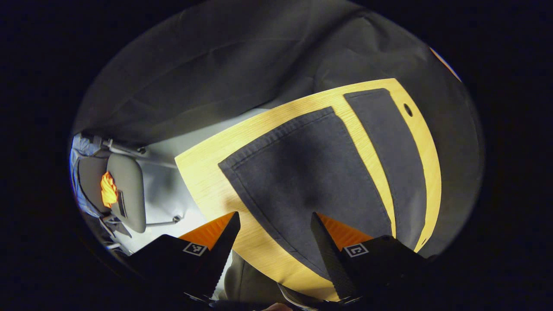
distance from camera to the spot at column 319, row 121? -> roughly 21.2cm
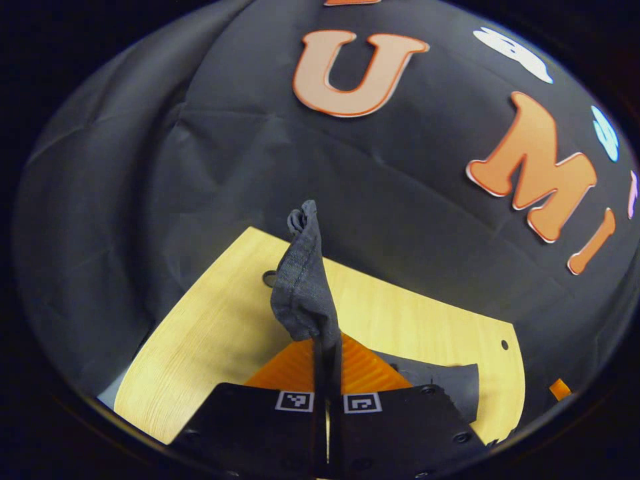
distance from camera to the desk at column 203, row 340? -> roughly 30.7cm
